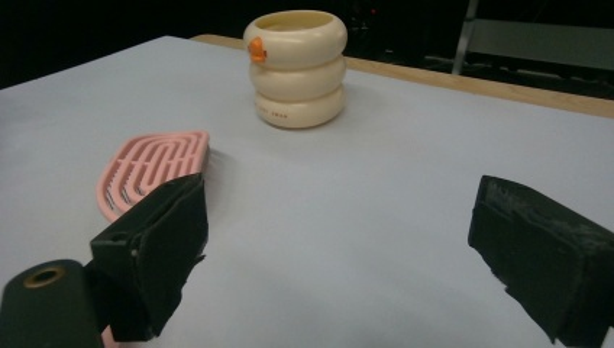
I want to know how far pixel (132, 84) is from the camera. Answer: 461mm.
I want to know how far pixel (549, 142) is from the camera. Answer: 293mm.
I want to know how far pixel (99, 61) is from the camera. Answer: 556mm.
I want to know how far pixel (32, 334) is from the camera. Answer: 47mm.
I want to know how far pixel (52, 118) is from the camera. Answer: 393mm.
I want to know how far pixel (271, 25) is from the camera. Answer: 332mm.
